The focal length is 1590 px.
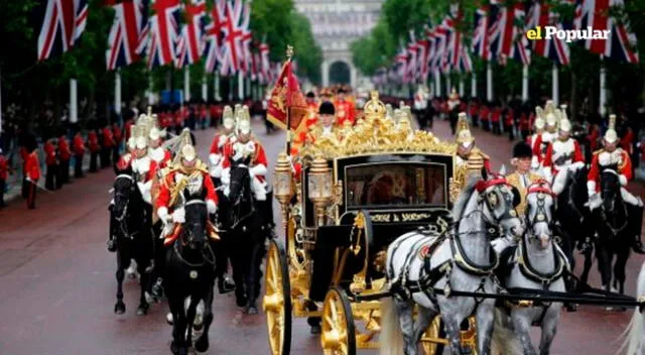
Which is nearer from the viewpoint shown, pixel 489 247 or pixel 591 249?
pixel 489 247

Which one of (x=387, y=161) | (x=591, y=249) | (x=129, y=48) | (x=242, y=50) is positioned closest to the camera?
(x=387, y=161)

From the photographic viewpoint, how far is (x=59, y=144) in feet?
125

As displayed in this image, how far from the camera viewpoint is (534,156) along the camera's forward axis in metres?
21.8

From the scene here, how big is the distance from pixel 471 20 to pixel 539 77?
11862 mm

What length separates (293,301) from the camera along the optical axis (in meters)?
14.5

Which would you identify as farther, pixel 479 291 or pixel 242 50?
pixel 242 50

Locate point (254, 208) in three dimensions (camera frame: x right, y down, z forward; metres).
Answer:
(-0.77, 0.35, 18.03)

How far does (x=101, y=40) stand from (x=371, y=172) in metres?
33.8

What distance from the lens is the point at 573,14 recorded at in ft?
127

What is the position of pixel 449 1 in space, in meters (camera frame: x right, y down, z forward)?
(6.18, -8.52, 77.00)

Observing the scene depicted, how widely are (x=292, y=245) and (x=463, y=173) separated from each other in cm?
208

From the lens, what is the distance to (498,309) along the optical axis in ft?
38.9

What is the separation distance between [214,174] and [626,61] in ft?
55.1

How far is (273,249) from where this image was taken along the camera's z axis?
46.3ft

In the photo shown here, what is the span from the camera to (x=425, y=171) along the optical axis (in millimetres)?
13930

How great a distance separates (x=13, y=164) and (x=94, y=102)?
20840 millimetres

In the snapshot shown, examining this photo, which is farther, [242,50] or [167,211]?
[242,50]

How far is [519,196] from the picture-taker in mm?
11242

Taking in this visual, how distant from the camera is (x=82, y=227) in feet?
92.5

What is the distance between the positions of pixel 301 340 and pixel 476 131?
5349 cm

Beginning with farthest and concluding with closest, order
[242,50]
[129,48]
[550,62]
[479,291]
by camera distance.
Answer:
[242,50]
[550,62]
[129,48]
[479,291]

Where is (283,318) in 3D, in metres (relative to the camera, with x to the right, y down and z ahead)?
(-0.33, 1.20, 13.52)
